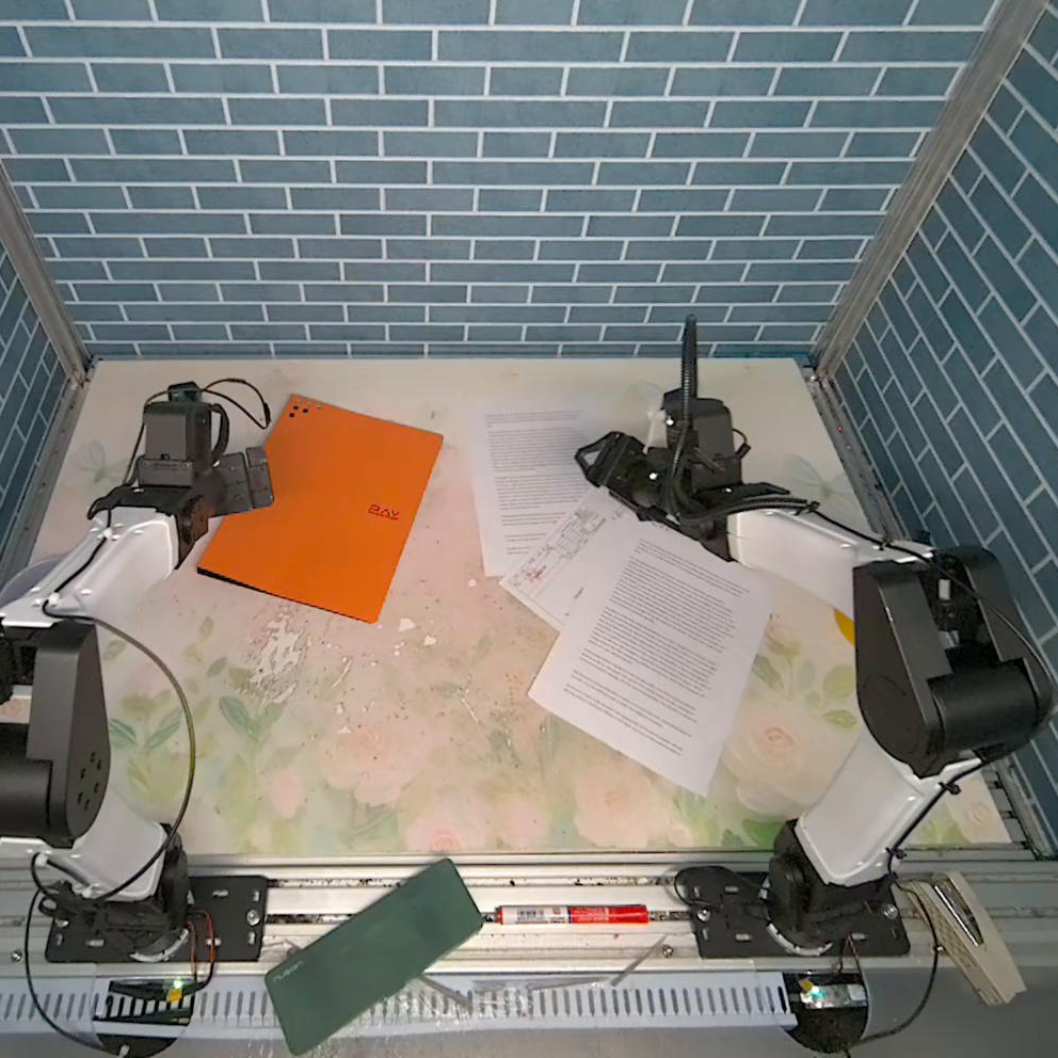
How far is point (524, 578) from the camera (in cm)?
99.3
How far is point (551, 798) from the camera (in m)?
0.828
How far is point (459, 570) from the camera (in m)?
1.008
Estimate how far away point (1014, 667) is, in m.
0.501
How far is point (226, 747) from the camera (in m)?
0.859
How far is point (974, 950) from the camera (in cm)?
71.4
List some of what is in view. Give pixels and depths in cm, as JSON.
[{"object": "text printed paper sheet", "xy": [645, 659], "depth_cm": 92.8}, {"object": "aluminium corner frame post", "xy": [936, 182], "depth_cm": 101.7}, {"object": "beige stapler", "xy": [963, 933], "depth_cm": 72.6}, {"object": "green board", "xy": [435, 898], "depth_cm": 75.0}]
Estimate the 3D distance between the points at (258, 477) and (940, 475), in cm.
85.9
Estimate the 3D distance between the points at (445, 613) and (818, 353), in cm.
77.2
